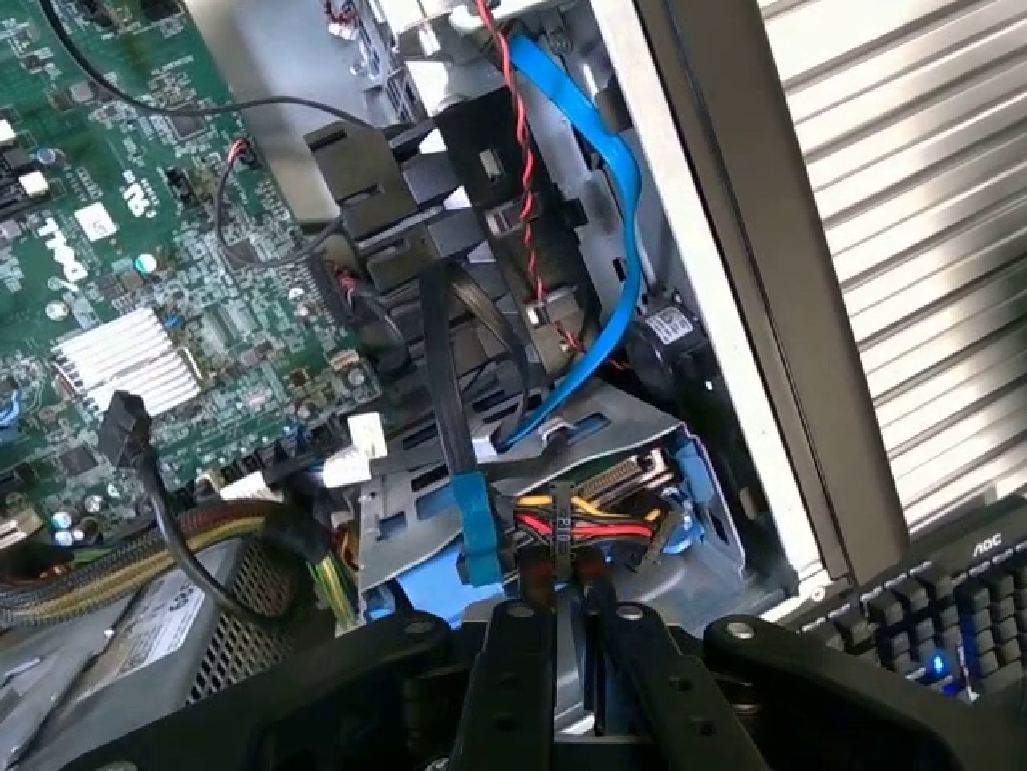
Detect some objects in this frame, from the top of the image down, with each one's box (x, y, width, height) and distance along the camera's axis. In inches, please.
1. green motherboard: [0, 0, 379, 519]; 10.7 in
2. silver heatsink: [53, 308, 148, 108]; 10.7 in
3. black keyboard: [788, 498, 239, 204]; 15.6 in

